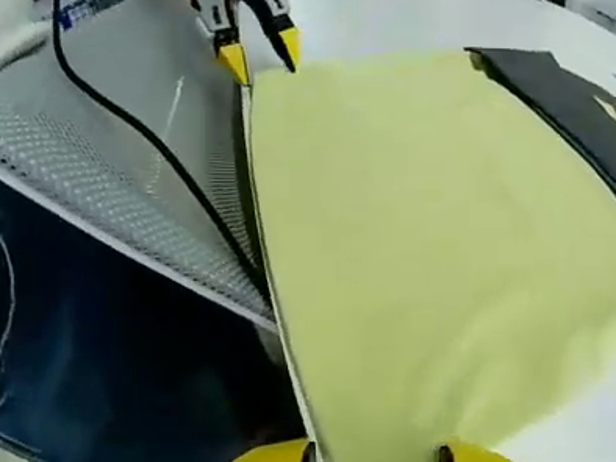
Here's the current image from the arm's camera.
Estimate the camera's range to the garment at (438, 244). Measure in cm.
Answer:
15.8 cm
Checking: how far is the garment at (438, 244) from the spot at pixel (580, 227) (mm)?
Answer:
98 mm
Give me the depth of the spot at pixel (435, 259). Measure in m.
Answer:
0.153 m
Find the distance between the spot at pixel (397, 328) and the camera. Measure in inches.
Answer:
5.3 in
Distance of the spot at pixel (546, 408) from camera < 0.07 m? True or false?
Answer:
False
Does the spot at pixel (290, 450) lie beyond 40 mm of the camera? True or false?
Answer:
True
